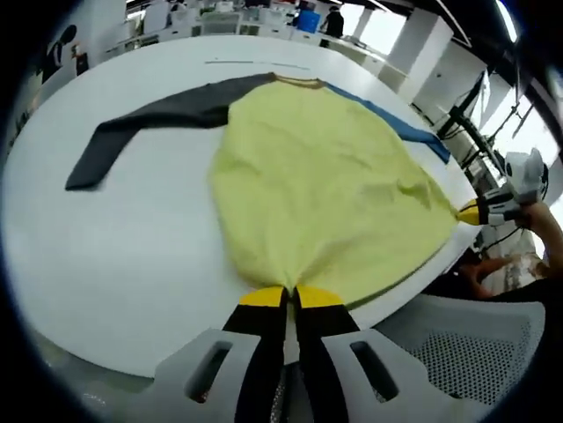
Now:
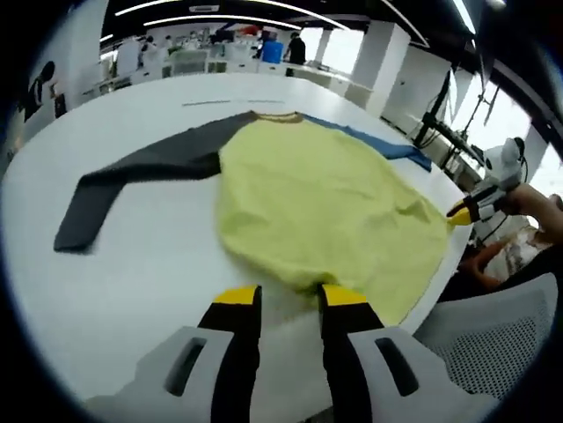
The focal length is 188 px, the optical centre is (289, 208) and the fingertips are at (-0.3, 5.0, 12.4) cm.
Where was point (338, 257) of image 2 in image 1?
[319, 217]
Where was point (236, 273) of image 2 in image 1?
[217, 217]
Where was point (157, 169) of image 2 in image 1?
[170, 118]
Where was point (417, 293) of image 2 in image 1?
[401, 273]
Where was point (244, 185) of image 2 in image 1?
[246, 136]
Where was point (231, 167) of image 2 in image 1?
[238, 120]
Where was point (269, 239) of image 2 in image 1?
[256, 188]
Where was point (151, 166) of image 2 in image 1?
[165, 116]
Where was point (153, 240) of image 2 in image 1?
[154, 179]
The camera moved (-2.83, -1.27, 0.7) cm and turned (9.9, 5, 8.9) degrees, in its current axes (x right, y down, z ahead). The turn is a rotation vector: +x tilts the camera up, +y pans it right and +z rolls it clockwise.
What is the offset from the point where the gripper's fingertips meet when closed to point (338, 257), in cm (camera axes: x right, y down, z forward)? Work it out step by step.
In image 1: (319, 217)
Lens distortion: small
Corrected for the turn = (319, 217) rotated by (-9.9, -5, -8.9) degrees = (306, 246)
Shift in x = 306 - 338 = -32 px
Pixels from centre = 306 - 289 = 17 px
Depth = (focal length * move right - pixels from centre * move ahead) / shift = (188 * (-2.83) - 17 * 0.7) / (-32) = (-532.04 - 11.9) / (-32) = -543.94 / (-32) = 17.0 cm
Right of the camera ~ 4.7 cm
Down from the camera ~ 4.7 cm
Offset = (right, down, depth) - fingertips = (4.7, 4.7, 17.0) - (-0.3, 5.0, 12.4) = (5.0, -0.3, 4.6) cm
Would closing now pinch that exact spot? no
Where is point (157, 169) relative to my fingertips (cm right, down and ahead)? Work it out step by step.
In image 1: (170, 118)
Lens distortion: too large to triangulate
Depth by eye ~ 18.9 cm
Right of the camera ~ -16.6 cm
Down from the camera ~ -4.8 cm
Offset = (right, down, depth) - fingertips = (-16.6, -4.8, 18.9) - (-0.3, 5.0, 12.4) = (-16.3, -9.8, 6.5) cm
Would closing now pinch that exact spot? no
